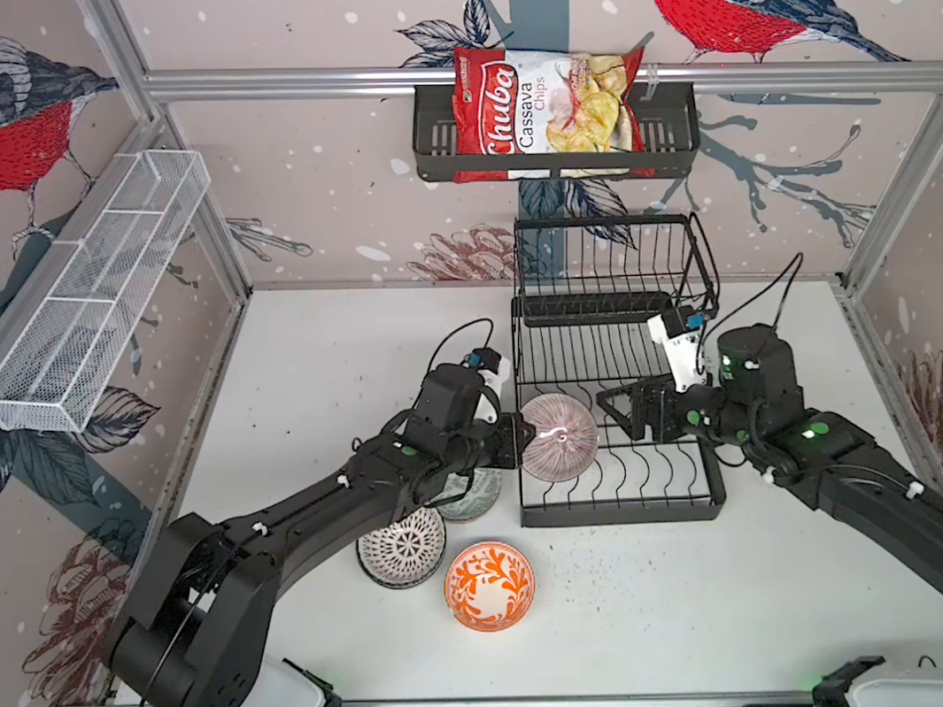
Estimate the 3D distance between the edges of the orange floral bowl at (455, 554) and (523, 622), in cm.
12.2
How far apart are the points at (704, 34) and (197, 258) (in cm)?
92.3
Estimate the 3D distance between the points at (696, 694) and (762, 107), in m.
0.846
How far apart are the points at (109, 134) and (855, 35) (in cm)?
108.5
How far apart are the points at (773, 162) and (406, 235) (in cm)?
65.7
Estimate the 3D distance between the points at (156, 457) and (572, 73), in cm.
85.4
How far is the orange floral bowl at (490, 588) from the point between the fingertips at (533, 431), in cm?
21.8
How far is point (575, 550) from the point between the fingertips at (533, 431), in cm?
18.4
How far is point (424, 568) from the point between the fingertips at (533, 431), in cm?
22.6
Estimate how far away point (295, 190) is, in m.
1.111
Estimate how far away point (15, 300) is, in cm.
71.7
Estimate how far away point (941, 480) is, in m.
1.019
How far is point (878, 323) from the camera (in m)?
1.220
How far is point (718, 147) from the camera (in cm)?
106.7
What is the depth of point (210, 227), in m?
1.141
